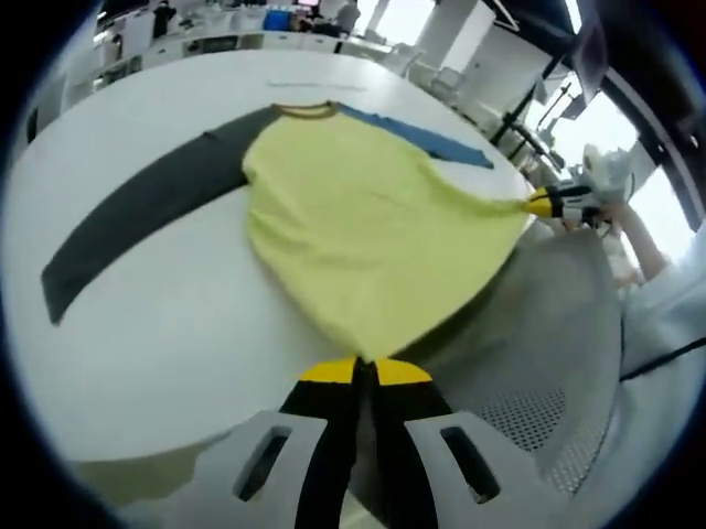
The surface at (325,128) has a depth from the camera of 345 mm.
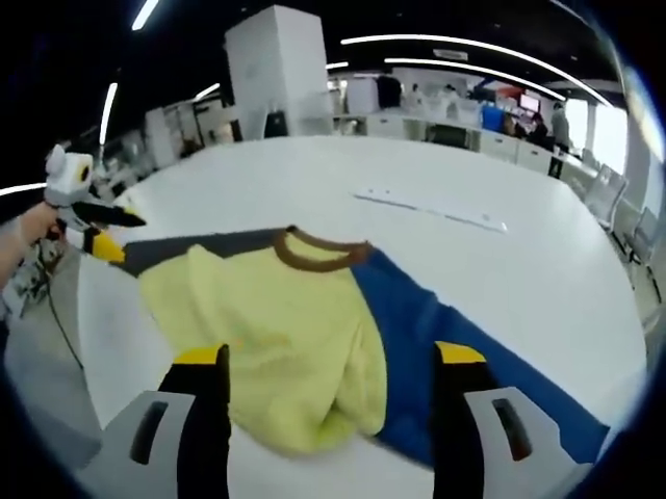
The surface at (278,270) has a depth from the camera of 271 mm.
